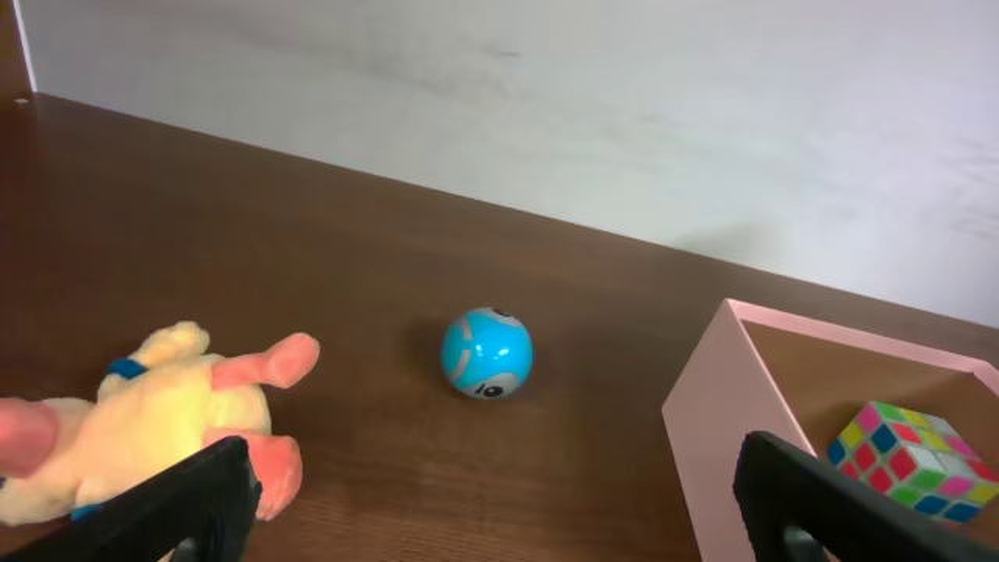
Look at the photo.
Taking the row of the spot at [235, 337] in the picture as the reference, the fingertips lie below it.
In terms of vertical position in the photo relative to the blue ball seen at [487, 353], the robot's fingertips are further down.
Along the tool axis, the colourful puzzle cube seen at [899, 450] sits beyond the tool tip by 163 mm.
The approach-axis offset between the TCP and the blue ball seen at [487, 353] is 188 mm.
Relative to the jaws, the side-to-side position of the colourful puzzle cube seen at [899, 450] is 247 mm to the right.
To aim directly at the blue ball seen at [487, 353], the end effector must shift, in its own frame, down.
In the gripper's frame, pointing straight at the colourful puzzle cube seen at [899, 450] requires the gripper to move down.
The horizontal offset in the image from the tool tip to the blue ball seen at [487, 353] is 8 mm to the left.
